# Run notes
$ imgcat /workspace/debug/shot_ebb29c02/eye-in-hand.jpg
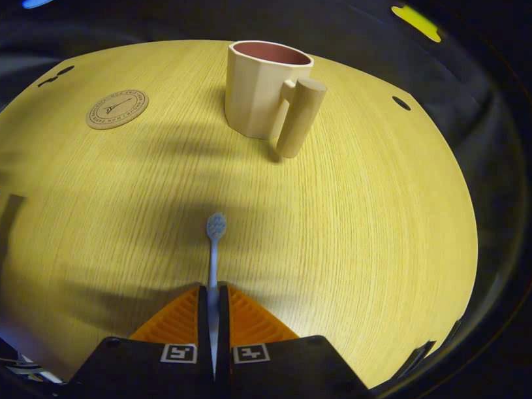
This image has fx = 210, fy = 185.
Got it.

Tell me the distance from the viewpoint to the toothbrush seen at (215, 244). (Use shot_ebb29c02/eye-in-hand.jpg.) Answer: approx. 6.0 in
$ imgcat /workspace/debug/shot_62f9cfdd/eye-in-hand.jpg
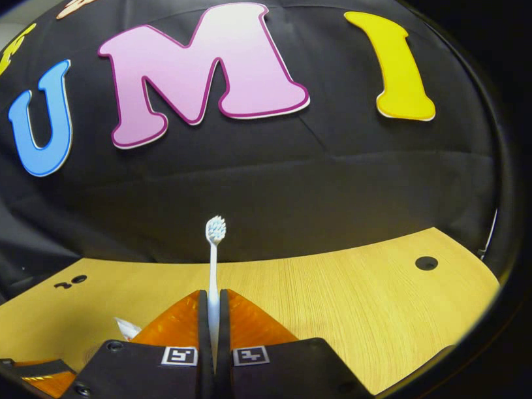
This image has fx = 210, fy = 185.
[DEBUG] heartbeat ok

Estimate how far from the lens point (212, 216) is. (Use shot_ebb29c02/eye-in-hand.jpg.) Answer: approx. 6.4 in
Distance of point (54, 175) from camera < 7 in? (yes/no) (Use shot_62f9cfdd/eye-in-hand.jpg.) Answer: no
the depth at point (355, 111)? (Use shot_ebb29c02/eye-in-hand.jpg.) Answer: approx. 11.3 in
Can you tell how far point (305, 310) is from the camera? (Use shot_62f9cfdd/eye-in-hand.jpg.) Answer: approx. 11.0 in
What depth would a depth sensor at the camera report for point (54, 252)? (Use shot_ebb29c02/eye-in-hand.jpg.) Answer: approx. 4.3 in
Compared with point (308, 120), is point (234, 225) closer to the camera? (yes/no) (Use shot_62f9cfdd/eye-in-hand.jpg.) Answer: no
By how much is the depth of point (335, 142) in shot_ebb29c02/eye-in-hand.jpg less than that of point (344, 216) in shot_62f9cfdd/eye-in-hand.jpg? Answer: 5.9 in
